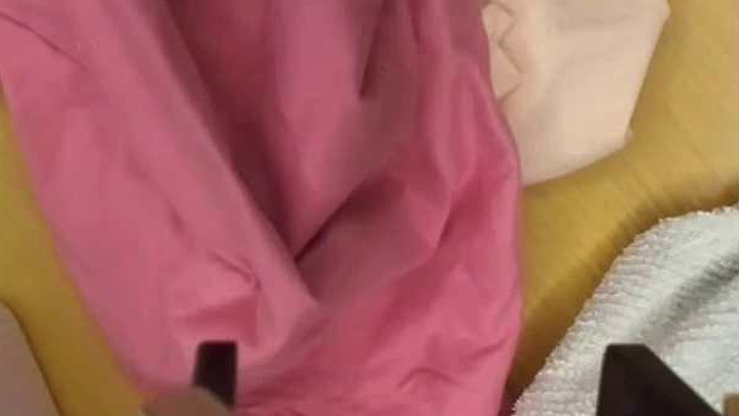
Of the pair the spot at 567,303 and the spot at 354,229, the one farther out is the spot at 567,303.
The camera sees the spot at 442,269 at a depth of 35.5 centimetres.
The spot at 219,332 is at a depth of 31.4 centimetres.
The spot at 638,129 is at a depth of 37.1 centimetres.
The camera's distance to the spot at 494,110 comes out to 32.8 centimetres.
The distance separating the spot at 541,56 and the spot at 567,303 is roughly 10.4 centimetres.
In camera coordinates, the spot at 541,56 has a depth of 34.5 centimetres.
